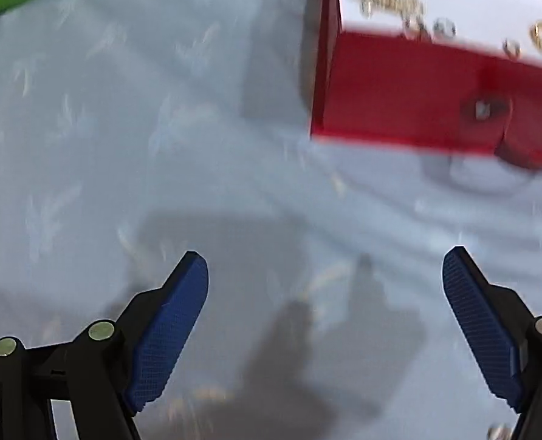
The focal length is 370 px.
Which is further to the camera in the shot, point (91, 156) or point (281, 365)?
point (91, 156)

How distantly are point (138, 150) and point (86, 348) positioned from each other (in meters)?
0.176

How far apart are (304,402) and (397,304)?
0.232 ft

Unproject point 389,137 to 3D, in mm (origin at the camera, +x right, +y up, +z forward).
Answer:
(77, 53, 231)

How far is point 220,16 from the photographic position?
0.943ft

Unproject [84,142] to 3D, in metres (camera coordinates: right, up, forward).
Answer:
(-0.128, 0.046, 0.229)

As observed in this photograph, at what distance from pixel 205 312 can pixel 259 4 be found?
260 millimetres

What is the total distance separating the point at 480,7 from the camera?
0.288m

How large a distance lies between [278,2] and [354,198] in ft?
0.661

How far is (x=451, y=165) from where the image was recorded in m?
0.228

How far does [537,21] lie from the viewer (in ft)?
0.930

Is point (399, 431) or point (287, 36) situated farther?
point (287, 36)

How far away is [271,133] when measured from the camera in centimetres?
23.5

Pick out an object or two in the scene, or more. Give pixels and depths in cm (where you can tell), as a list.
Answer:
- gold chain (387, 1)
- red box (481, 104): 18.5 cm

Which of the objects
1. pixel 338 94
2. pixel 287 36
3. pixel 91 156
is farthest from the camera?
pixel 287 36

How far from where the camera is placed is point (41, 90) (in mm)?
250

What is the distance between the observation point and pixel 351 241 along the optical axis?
20.3cm

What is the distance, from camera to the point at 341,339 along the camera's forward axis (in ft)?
0.592
